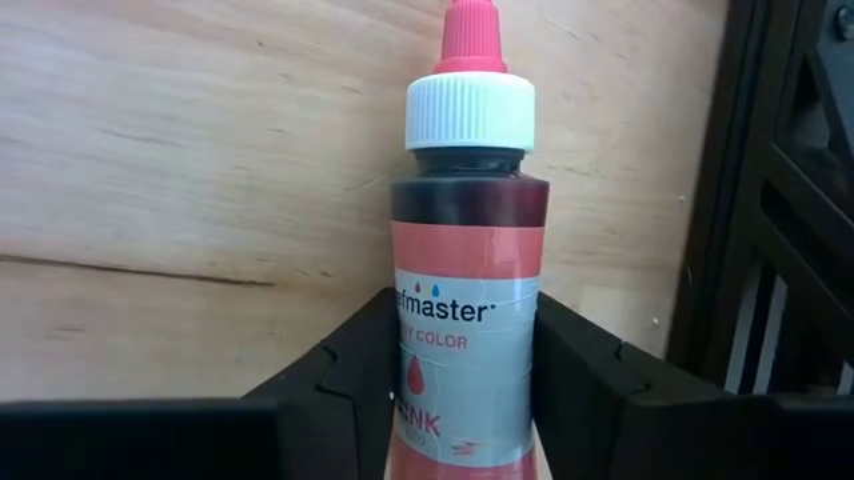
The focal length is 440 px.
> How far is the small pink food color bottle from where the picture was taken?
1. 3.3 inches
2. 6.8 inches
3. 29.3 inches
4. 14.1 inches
1
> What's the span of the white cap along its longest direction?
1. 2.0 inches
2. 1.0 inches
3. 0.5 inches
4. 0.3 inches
2
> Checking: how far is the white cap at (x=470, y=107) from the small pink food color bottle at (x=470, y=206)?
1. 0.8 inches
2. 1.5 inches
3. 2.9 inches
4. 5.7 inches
1
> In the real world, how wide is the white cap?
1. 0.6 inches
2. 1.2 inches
1
